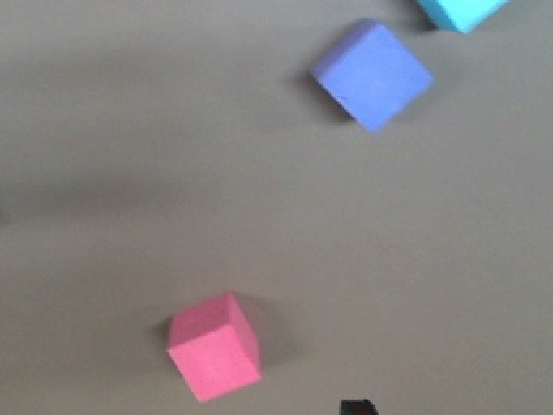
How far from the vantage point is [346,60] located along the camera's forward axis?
462 mm

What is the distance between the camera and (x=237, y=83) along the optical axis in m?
0.518

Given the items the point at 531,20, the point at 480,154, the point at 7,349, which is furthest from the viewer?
the point at 7,349

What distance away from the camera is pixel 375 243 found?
57.1 cm

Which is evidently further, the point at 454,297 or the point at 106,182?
the point at 454,297

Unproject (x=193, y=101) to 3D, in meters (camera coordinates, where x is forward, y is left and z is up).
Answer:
(0.520, 0.070, 0.089)

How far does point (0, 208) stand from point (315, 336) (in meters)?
0.312

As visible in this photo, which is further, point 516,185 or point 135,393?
point 135,393

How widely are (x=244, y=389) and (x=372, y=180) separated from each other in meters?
0.239

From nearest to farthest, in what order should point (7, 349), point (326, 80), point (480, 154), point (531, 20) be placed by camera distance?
point (326, 80)
point (531, 20)
point (480, 154)
point (7, 349)

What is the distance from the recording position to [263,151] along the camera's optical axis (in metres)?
0.538

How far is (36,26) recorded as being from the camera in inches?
19.37

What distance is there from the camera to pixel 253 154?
1.767 feet

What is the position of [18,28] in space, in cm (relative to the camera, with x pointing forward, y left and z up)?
(49.2, 21.3, 14.8)

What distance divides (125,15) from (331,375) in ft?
1.245

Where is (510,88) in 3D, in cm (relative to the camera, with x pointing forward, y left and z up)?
(53.1, -18.7, 9.7)

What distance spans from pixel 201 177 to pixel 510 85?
0.865 ft

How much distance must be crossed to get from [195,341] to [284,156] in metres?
0.174

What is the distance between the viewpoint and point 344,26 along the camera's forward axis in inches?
20.02

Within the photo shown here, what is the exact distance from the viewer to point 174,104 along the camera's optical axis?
52.0 cm

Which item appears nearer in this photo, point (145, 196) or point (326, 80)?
point (326, 80)

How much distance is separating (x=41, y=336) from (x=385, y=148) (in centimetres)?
36.4

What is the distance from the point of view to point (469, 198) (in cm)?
56.1
